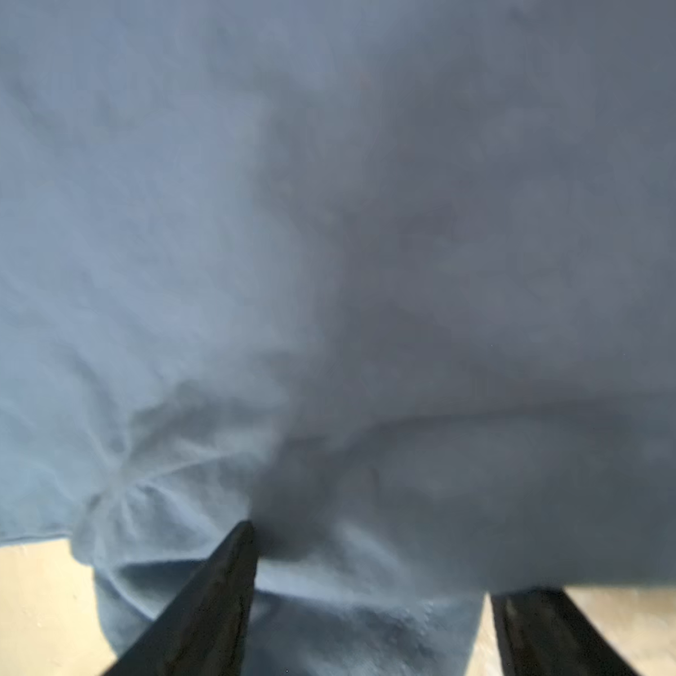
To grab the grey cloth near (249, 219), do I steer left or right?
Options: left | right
left
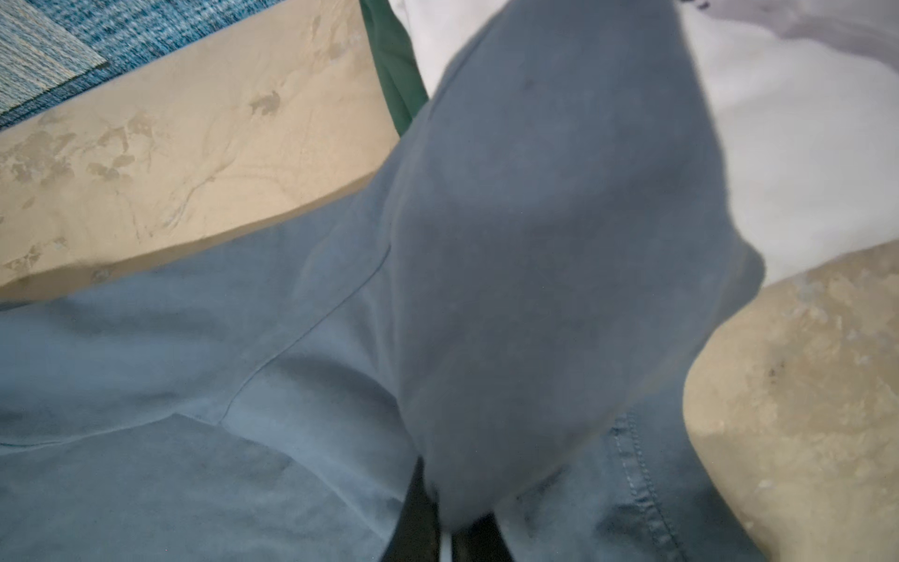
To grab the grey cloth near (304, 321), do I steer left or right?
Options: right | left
left
